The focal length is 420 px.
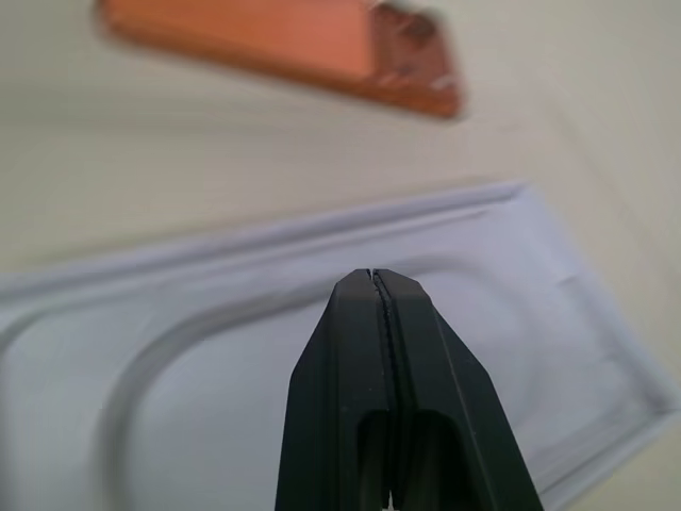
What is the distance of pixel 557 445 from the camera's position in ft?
0.405

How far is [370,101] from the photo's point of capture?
0.196 metres

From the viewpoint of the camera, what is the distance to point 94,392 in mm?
92

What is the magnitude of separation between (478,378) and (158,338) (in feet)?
0.243

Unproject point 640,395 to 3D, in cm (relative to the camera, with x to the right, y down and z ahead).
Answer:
(10.7, 4.9, 14.5)

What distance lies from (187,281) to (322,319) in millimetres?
50

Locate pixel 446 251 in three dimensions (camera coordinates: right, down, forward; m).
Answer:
(0.039, -0.001, 0.146)

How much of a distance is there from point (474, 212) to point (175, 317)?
0.375 feet

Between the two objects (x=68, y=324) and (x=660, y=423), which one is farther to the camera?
(x=660, y=423)

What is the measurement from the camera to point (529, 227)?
0.168 m

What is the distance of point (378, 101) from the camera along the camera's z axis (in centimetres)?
19.6

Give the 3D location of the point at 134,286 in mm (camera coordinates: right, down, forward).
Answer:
(-50, 8, 104)

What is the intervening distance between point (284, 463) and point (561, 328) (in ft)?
0.421

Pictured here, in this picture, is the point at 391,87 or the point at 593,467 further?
the point at 391,87

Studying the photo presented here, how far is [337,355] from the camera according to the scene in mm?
65

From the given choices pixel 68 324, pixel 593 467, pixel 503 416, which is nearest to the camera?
pixel 503 416

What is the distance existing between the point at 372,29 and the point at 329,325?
19.5 cm

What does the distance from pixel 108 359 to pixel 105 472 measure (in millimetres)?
24

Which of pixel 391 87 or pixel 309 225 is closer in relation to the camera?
pixel 309 225

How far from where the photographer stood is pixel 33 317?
0.095 m

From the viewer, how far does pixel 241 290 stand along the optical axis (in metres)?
0.112

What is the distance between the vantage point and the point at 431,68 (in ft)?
0.705

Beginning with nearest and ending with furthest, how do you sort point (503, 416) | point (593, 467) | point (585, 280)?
point (503, 416) < point (593, 467) < point (585, 280)
